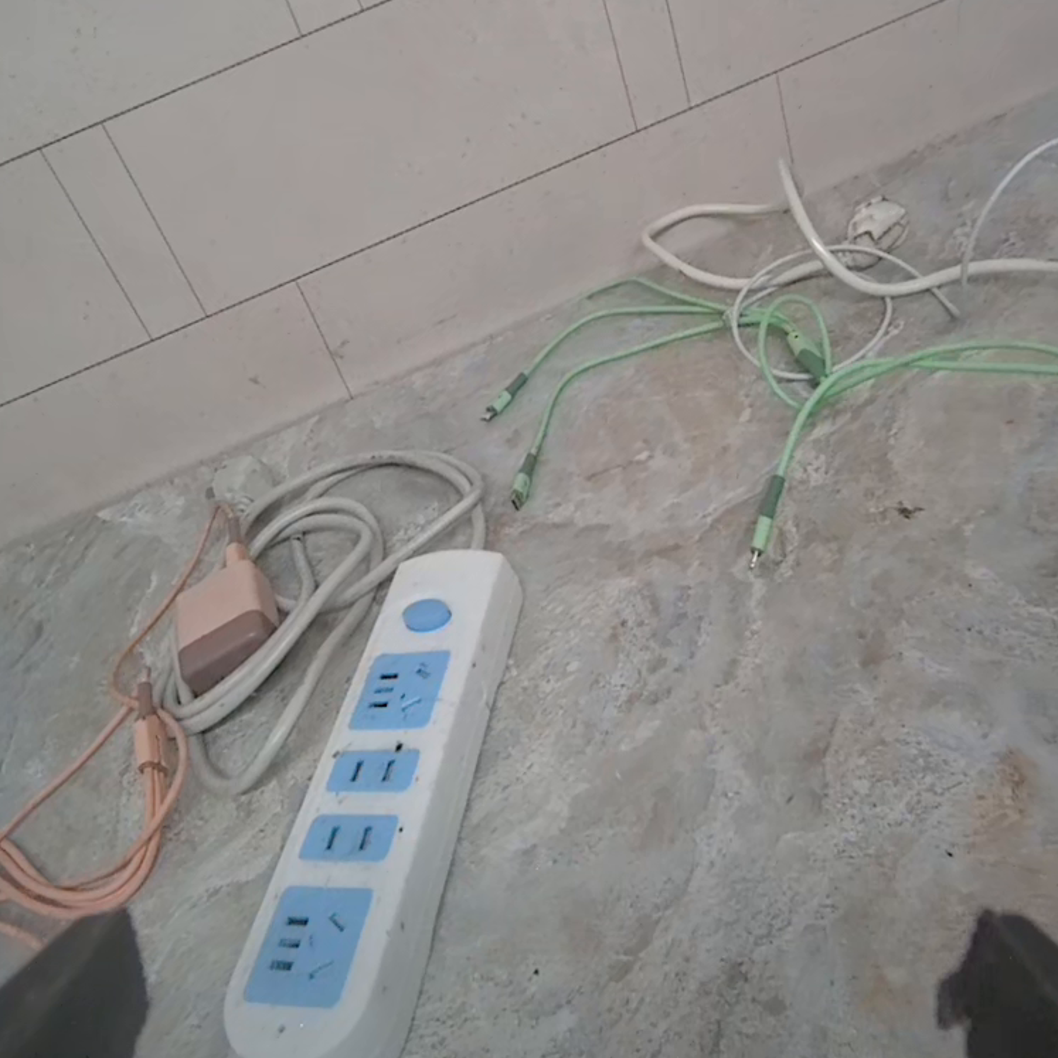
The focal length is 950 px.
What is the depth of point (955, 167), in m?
0.570
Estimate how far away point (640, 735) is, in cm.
33.7
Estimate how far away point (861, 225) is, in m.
0.514
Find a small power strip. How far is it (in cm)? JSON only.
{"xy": [323, 989], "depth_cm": 27.4}
